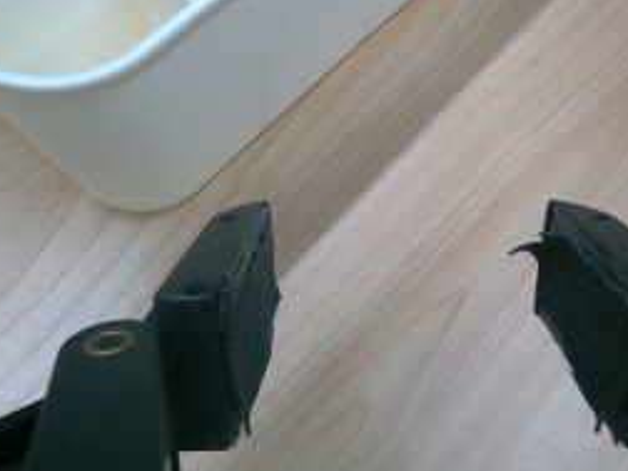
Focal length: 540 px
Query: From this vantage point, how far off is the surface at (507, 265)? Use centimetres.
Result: approx. 18.1 cm
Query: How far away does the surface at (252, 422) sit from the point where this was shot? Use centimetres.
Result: approx. 16.1 cm
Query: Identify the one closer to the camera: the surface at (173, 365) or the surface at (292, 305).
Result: the surface at (173, 365)
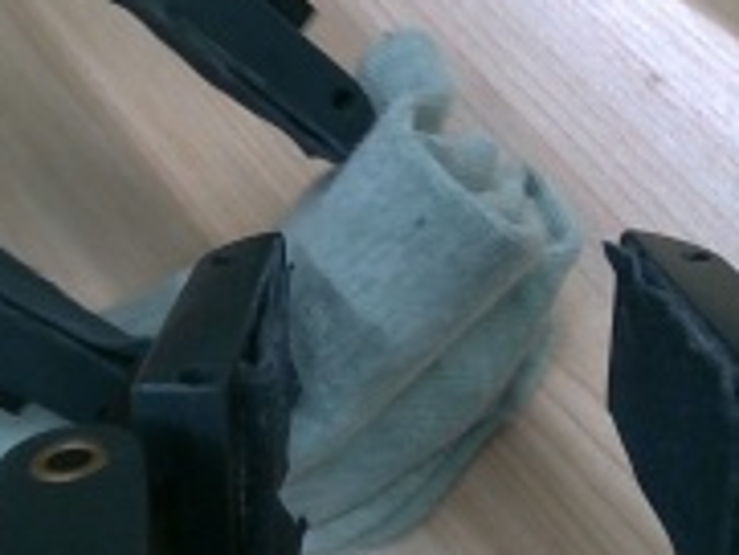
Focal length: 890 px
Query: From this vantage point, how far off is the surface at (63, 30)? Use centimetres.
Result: approx. 17.8 cm
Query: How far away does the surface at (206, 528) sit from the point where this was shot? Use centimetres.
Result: approx. 6.6 cm
